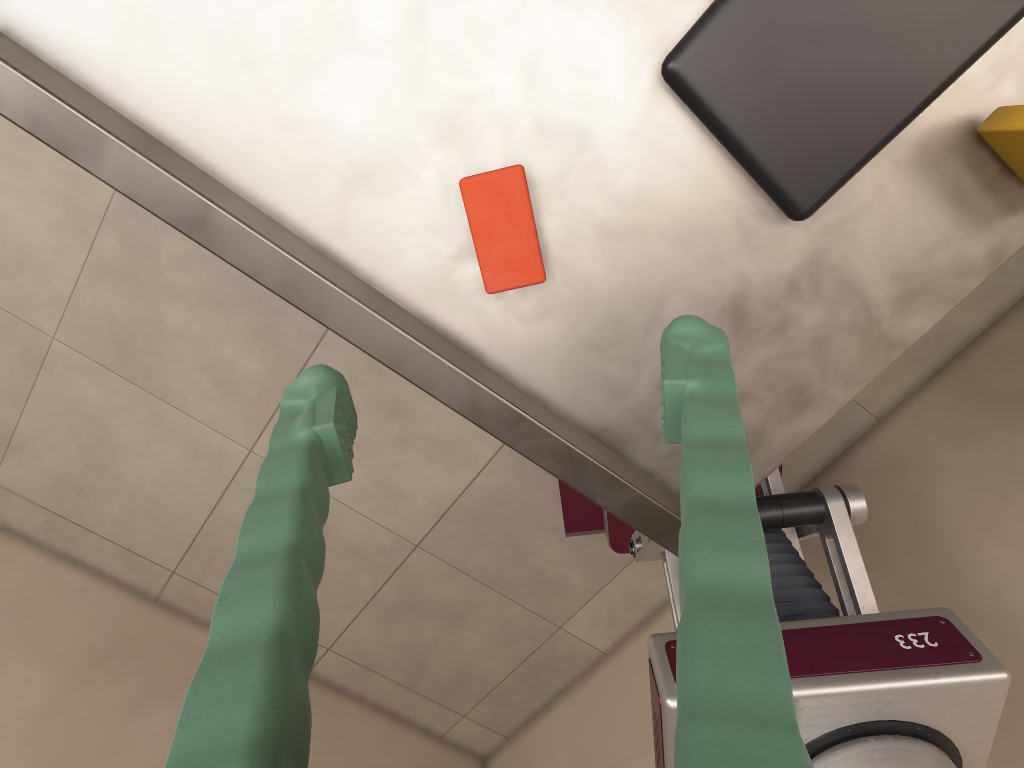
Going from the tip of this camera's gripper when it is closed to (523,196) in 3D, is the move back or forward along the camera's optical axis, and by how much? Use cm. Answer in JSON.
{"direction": "forward", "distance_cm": 23.1}

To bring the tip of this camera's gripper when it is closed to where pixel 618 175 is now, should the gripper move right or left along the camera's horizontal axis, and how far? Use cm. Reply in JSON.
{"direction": "right", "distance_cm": 8.4}

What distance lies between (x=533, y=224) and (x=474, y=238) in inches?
1.82

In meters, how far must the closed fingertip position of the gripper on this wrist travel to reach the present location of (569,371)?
0.311

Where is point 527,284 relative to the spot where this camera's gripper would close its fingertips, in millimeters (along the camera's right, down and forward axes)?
(15, -76, 258)

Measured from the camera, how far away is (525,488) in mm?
1546

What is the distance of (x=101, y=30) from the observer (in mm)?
380

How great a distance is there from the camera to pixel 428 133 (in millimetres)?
404

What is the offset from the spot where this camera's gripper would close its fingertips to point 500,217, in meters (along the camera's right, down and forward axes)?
(-0.006, -0.123, 0.237)

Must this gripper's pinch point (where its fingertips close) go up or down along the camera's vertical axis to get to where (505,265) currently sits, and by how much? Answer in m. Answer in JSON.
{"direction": "up", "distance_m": 0.090}

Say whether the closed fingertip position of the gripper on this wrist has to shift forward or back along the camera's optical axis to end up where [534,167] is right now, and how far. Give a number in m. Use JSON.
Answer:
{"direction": "forward", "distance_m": 0.239}

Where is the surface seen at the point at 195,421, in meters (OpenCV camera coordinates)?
(-0.858, 0.102, 1.474)

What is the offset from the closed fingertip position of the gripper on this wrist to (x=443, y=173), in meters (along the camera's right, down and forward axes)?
(-0.050, -0.158, 0.242)

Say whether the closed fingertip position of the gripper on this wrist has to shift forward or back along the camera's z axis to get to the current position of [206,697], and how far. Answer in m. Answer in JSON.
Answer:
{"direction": "back", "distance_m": 0.105}

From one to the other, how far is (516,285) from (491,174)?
0.277ft

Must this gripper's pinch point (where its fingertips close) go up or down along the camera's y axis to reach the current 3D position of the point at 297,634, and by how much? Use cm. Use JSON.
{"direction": "down", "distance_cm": 4.1}

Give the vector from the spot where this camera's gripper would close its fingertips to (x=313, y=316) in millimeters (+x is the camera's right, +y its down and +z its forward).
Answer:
(-149, -49, 242)

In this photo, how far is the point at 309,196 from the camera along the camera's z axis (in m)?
0.423

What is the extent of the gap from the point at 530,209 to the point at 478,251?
5.1 centimetres

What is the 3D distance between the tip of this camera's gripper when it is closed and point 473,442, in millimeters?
1329
